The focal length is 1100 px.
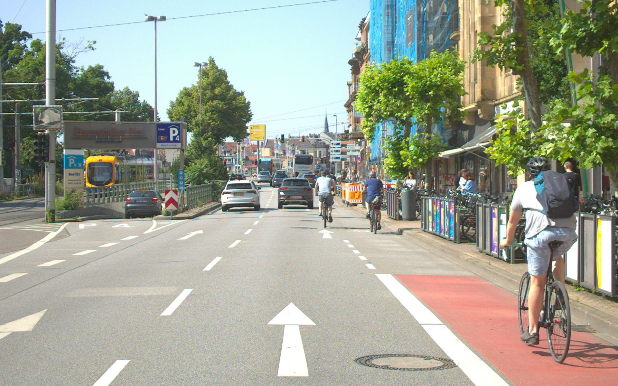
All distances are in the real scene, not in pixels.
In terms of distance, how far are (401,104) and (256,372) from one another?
106ft

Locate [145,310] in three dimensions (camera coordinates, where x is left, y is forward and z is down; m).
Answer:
(1.96, 13.41, 1.46)

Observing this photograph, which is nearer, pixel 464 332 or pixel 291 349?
pixel 291 349

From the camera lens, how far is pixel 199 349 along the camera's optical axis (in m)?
10.3

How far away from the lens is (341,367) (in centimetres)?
927

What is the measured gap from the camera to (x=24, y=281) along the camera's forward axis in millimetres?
17902

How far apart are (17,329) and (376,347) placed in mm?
4063

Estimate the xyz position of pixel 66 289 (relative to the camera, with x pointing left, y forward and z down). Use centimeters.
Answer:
(358, 1641, 149)

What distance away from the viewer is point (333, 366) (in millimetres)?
9284

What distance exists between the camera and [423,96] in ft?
132

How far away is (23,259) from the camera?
76.0 feet

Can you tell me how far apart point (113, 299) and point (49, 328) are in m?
2.90

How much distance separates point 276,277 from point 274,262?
9.60 feet

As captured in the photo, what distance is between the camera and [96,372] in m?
9.09

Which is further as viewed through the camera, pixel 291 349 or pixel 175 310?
pixel 175 310

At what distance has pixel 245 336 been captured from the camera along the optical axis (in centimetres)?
1099

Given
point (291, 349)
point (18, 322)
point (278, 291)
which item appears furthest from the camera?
point (278, 291)

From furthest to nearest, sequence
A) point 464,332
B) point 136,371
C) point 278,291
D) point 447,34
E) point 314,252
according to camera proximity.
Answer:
1. point 447,34
2. point 314,252
3. point 278,291
4. point 464,332
5. point 136,371

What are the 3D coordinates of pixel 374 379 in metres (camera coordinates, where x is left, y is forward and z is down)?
(-0.54, 8.68, 1.49)

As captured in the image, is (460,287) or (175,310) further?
(460,287)

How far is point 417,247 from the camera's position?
26.6 meters

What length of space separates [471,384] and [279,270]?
10476 millimetres

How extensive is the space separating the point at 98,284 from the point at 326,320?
5.79 meters
